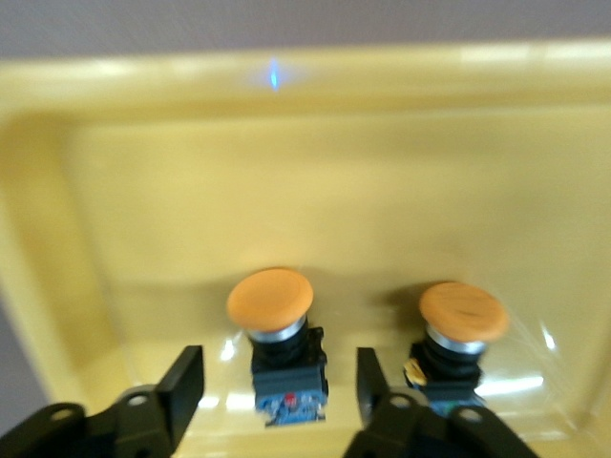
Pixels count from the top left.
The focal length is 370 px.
lens-to-point <375, 321> distance (centimeters) = 20.2
pixel of the yellow tray = <285, 172>
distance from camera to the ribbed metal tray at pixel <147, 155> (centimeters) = not in frame
range point <323, 200> to point <246, 235> (centimeters) = 4.0
